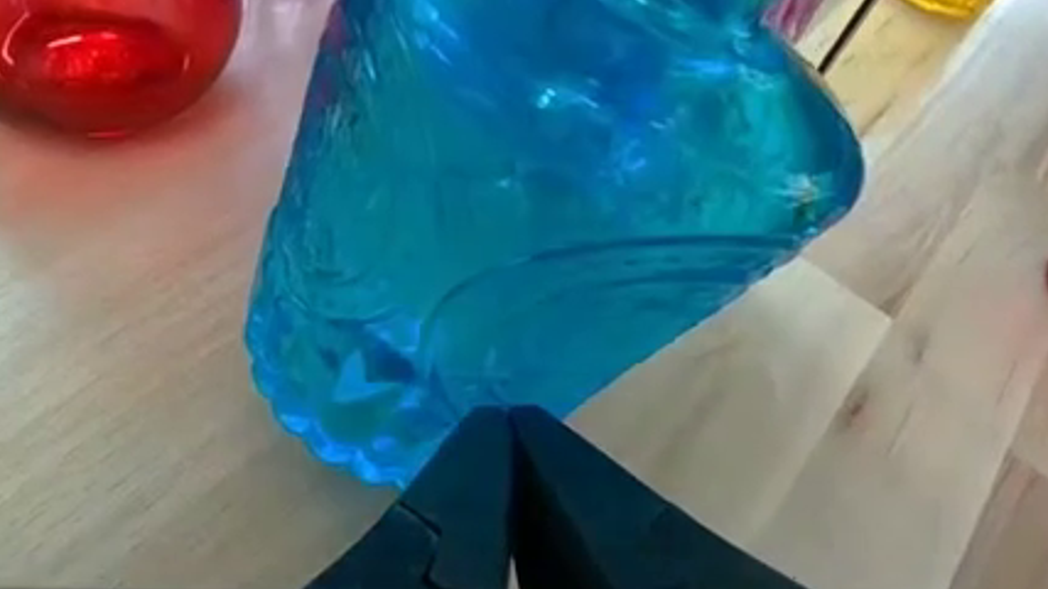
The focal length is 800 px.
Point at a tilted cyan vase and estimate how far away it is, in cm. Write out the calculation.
Position in the image: (550, 173)
Opposite edges: (290, 161), (862, 178)
Size in the image = sqrt((862 - 290)^2 + (178 - 161)^2) = 572 px
Real size ≈ 6.9 cm
Distance = focal length * real size / size in the image = 800 * 6.9 / 572 = 9.7 cm
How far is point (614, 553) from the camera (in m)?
0.07
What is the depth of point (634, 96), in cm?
8.5
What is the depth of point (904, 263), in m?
0.27
